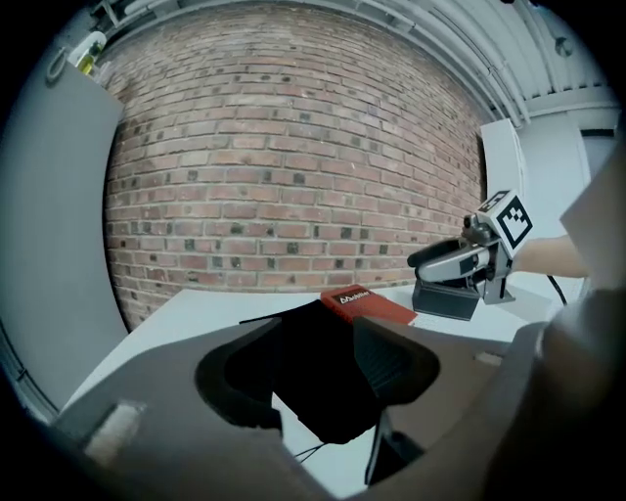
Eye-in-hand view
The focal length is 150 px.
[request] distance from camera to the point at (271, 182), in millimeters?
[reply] Looks like 441 mm.
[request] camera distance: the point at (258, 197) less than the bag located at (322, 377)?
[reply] no
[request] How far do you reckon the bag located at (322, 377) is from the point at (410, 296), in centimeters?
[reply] Looks like 51.8 cm.
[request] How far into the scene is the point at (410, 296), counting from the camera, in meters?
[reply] Around 0.546 m.
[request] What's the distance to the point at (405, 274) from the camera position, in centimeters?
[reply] The point at (405, 274) sits about 64.0 cm away.
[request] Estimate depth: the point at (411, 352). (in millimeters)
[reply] The depth is 45 mm.
